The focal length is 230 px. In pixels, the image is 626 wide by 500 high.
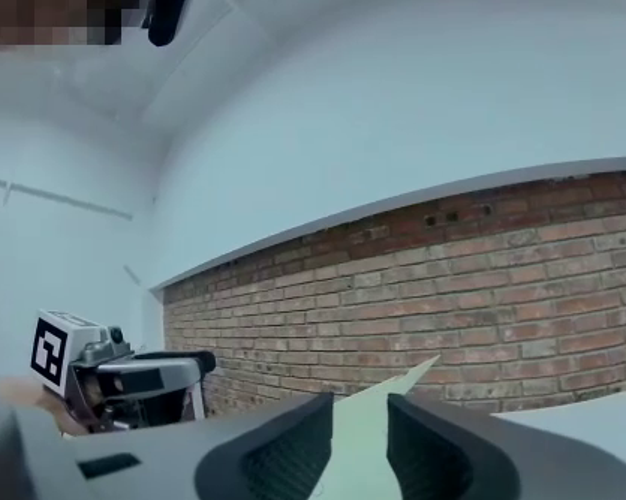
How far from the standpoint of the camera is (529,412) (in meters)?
0.338

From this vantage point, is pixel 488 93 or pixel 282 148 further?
pixel 282 148

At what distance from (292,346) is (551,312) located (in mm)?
998

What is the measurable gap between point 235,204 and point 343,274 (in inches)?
28.09

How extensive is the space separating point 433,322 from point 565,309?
0.429 metres

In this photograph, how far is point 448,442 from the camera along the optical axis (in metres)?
0.051

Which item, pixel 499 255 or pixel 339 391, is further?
pixel 339 391

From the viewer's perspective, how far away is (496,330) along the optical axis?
517 mm

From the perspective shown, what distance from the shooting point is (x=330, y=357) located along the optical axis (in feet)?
2.754

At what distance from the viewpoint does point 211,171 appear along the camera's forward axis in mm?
1508

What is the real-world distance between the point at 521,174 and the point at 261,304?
3.958ft

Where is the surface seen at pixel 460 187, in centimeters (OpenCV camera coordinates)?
(44.8, -20.9, 60.9)

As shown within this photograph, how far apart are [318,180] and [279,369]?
33.69 inches

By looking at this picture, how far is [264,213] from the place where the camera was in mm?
1049

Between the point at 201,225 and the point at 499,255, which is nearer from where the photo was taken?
the point at 499,255

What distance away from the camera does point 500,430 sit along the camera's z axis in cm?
4.9

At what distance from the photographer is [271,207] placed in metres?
1.028

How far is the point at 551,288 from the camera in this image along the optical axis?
44.3cm

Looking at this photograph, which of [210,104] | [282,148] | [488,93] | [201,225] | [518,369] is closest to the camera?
[518,369]

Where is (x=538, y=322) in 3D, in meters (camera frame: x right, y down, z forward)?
(0.660, 0.197, 0.444)

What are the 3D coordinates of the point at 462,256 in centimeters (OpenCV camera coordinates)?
(48.2, 1.1, 63.9)

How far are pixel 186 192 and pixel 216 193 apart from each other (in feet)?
1.722

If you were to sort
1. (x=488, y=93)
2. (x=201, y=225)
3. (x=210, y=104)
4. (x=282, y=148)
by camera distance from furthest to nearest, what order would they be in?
(x=210, y=104) > (x=201, y=225) > (x=282, y=148) > (x=488, y=93)
